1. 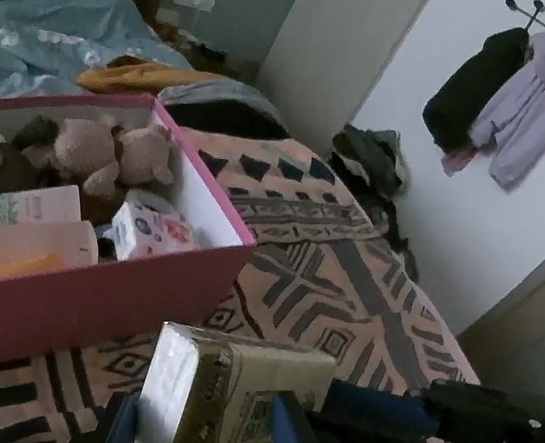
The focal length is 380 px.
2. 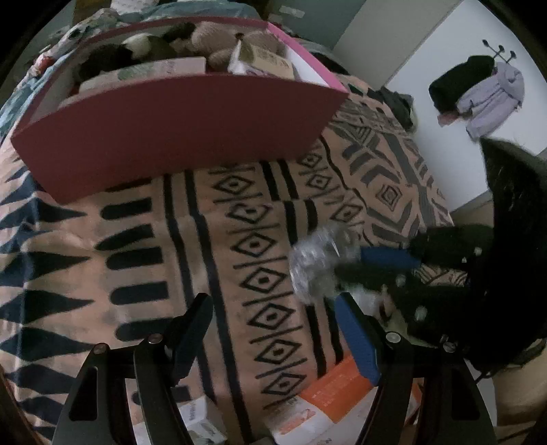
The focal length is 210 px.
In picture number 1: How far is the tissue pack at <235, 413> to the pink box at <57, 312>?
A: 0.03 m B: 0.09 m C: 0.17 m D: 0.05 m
C
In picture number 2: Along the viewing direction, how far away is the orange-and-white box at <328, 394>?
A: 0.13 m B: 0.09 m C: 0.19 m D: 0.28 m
A
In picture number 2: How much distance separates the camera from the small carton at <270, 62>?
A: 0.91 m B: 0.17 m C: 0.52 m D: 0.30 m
B
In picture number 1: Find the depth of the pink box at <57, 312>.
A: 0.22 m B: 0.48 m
A
